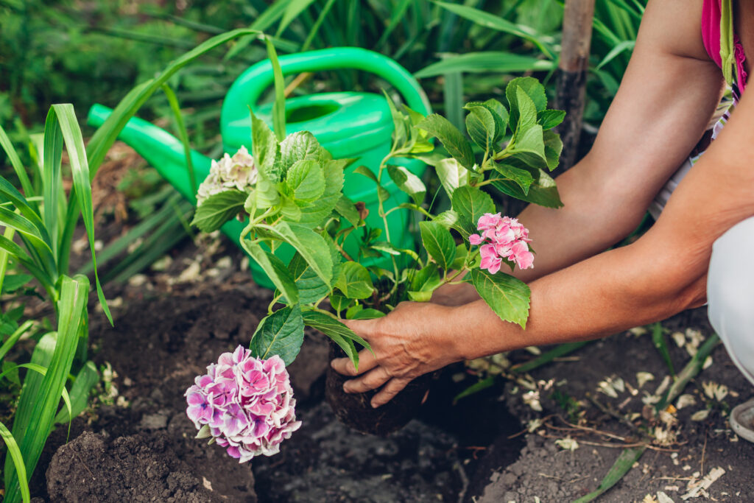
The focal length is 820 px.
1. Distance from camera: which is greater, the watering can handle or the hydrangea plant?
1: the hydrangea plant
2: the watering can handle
2
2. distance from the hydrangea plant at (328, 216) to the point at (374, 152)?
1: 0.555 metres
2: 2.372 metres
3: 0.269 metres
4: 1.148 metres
3
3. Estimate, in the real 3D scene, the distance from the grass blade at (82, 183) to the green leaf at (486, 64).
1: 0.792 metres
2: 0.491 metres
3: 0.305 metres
1
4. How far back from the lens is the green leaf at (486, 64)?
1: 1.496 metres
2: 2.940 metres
1
